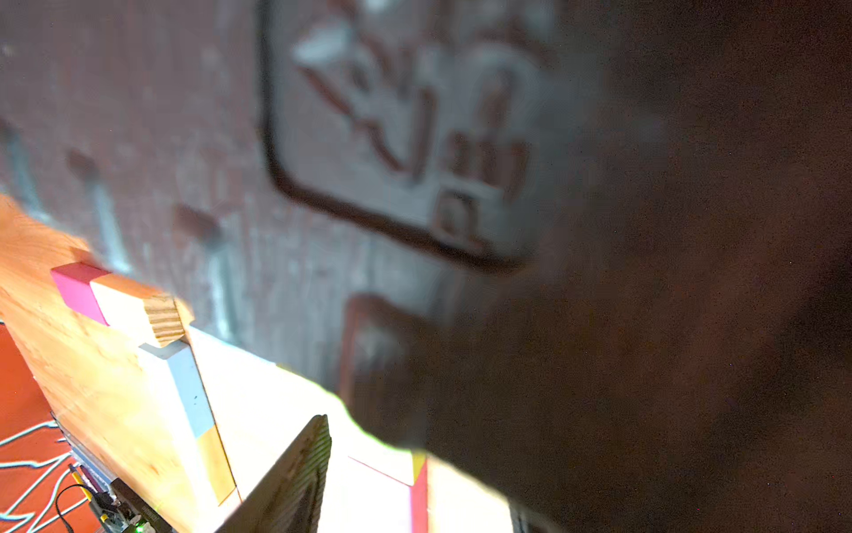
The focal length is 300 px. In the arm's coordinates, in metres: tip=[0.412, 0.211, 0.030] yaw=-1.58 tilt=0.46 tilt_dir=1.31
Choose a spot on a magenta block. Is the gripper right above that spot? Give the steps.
Magenta block: pixel (72, 276)
Spot straight below the gripper: (437, 397)
Offset right in the picture ≈ -0.257 m
Offset up in the picture ≈ 0.002 m
Picture right, in the arm's axes = (cos(yaw), sin(yaw)) = (cos(-1.58), sin(-1.58)) = (-0.009, -1.000)
Picture up, in the arm's axes = (-sin(yaw), cos(yaw)) = (1.000, -0.009)
Move = offset right × picture right + offset up × picture up = -0.257 × (-0.009, -1.000) + 0.002 × (1.000, -0.009) = (0.004, 0.257) m
Target = tip + move = (0.412, 0.211) + (0.004, 0.257) = (0.416, 0.468) m
Length of the move = √(0.004² + 0.257²) = 0.257 m
Lined up (within 0.02 m)? 0.257 ≥ 0.02, so no
